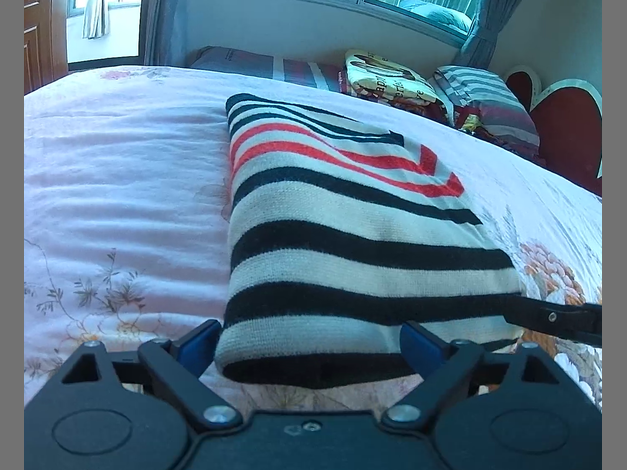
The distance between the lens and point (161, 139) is 28.7 cm.
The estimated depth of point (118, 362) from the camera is 7.7 cm.
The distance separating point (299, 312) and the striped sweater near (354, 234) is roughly 5.9 cm.
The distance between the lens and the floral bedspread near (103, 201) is 20.5 cm.
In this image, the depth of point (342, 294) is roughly 14.0 cm.
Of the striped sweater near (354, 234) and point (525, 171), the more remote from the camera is point (525, 171).
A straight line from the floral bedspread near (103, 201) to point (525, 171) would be 69.5 cm long.
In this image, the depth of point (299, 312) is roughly 12.4 cm.
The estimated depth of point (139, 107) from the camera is 32.8 cm.
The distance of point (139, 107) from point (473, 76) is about 175.5 cm.
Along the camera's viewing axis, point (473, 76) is 143.9 cm out.
